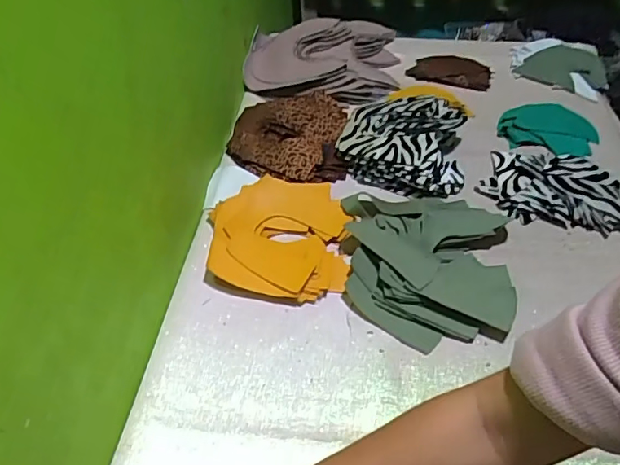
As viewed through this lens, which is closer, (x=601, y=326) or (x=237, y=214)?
(x=601, y=326)

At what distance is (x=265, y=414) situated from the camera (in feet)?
1.77

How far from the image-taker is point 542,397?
1.037ft

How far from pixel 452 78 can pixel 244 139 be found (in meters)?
0.38

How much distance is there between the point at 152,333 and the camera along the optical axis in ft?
1.89

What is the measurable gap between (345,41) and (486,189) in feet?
1.23

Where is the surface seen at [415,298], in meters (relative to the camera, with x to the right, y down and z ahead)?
(0.118, 0.073, 0.592)

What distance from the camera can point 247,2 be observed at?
1183 millimetres

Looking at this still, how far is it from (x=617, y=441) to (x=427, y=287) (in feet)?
0.98

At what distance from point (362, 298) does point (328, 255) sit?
0.238ft

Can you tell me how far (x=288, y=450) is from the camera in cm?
51.3

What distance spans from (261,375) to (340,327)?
0.329ft

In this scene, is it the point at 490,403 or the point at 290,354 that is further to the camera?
the point at 290,354

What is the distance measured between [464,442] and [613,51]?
1039 millimetres

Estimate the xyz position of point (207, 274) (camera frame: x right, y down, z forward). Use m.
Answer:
(-0.122, 0.050, 0.636)

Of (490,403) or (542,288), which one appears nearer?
(490,403)

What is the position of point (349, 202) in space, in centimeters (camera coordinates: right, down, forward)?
(5.1, -3.9, 68.5)

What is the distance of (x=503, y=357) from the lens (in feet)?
1.85

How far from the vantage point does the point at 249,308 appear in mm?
621

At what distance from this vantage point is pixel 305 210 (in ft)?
2.27

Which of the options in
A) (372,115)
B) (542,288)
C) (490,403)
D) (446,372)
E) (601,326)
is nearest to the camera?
(601,326)

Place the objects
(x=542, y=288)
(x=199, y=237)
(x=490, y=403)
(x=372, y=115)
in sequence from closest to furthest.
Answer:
(x=490, y=403) < (x=542, y=288) < (x=199, y=237) < (x=372, y=115)

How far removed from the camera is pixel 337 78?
83.8 cm
